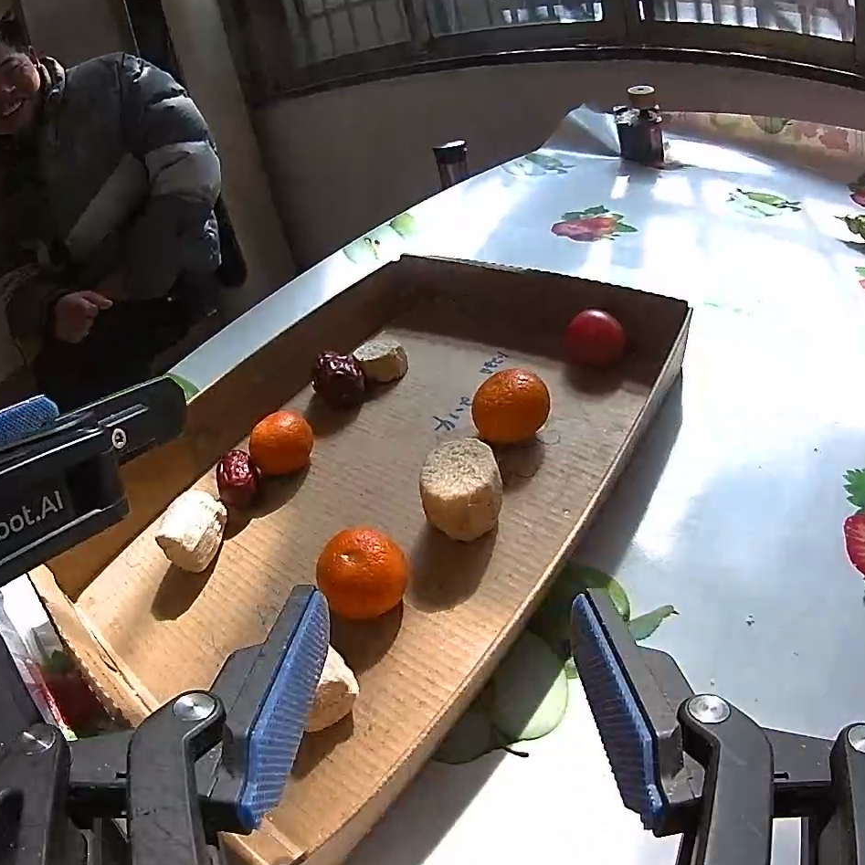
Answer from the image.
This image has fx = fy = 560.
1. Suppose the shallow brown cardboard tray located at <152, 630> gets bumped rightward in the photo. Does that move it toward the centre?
yes
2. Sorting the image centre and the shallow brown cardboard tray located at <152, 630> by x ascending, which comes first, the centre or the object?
the object
